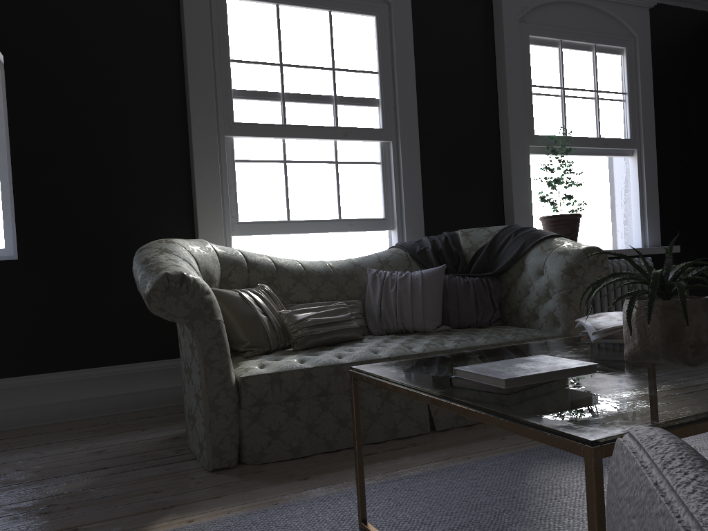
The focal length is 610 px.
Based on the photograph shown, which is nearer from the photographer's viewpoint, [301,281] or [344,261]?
[301,281]

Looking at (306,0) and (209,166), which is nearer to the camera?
(209,166)

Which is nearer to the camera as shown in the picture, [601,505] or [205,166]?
[601,505]

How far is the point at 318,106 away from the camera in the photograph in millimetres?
4741

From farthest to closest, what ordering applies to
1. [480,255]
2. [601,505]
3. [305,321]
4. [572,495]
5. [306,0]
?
[306,0] → [480,255] → [305,321] → [572,495] → [601,505]

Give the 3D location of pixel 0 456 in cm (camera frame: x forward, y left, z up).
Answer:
(331, 191, -97)

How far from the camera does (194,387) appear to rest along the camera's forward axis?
2.93 metres

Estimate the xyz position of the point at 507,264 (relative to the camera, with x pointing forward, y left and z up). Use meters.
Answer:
(4.13, -1.03, 0.09)

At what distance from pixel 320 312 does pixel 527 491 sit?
164cm

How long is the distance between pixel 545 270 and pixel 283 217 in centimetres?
196

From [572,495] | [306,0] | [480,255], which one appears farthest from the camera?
[306,0]

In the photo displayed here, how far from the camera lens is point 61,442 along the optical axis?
11.6 ft

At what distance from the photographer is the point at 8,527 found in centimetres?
233

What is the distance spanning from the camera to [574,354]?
208cm

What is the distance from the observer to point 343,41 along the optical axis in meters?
4.83

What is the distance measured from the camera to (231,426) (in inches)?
112

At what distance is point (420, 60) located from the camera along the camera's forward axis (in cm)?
522

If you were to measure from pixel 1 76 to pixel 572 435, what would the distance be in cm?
447

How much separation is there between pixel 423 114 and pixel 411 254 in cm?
149

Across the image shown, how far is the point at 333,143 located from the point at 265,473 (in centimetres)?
286

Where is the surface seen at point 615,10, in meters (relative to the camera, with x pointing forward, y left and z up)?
(5.98, -2.55, 2.61)

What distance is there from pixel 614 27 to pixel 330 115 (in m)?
3.25

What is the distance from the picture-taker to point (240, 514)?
7.53 feet
